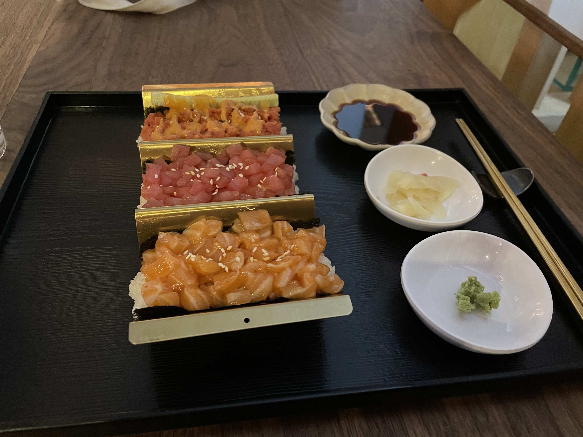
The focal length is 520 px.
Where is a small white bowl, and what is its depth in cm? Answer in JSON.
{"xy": [493, 273], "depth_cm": 33.5}
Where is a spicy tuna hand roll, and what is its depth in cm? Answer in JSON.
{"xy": [217, 177], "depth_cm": 34.9}
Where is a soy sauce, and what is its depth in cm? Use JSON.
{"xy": [376, 122], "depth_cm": 43.1}
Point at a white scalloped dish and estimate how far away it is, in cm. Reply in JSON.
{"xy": [378, 96], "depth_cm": 45.4}
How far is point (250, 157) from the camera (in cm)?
36.1
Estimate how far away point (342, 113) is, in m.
0.434
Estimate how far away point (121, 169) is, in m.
0.389
